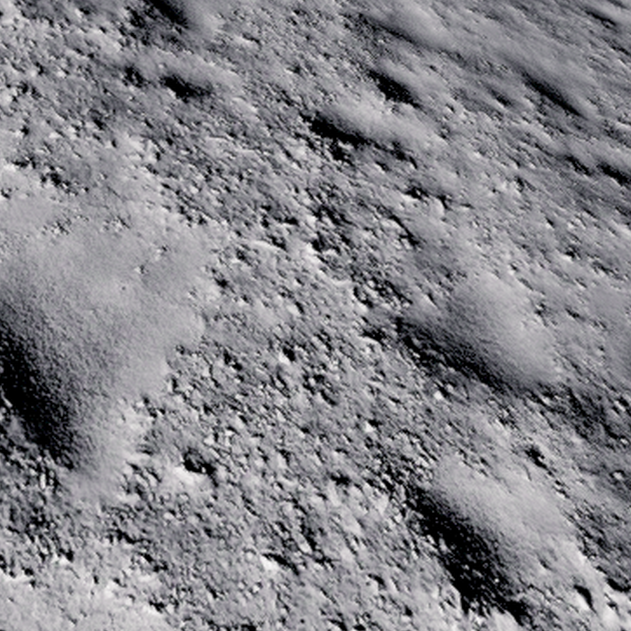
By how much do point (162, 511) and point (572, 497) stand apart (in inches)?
88.3

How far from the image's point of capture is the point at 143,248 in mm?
3567

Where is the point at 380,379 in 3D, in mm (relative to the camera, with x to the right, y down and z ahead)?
(394, 370, 3431)

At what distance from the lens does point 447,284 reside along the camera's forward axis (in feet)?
13.0

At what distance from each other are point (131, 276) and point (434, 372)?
1979 millimetres

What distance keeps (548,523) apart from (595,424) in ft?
2.58

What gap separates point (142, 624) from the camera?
251 cm

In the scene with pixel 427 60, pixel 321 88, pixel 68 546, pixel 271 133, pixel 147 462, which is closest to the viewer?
pixel 68 546

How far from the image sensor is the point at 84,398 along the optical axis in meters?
2.96

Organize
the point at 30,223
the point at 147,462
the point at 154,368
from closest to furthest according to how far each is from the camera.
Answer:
the point at 147,462 → the point at 154,368 → the point at 30,223

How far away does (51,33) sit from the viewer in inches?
179

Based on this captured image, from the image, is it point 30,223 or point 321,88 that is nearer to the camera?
point 30,223

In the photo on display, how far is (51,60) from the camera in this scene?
14.3 feet

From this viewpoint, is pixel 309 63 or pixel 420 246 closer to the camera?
pixel 420 246

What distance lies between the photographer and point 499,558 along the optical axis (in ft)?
9.83

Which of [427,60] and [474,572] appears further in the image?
[427,60]

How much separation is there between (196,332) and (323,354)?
778 mm

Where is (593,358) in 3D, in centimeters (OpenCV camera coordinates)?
(190, 27, 388)

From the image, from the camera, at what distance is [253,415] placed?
3131mm

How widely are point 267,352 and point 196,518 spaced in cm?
100

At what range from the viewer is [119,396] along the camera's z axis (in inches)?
118

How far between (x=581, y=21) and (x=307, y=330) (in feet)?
22.9

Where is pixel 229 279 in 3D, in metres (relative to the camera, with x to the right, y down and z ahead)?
(-0.56, -0.24, 3.59)
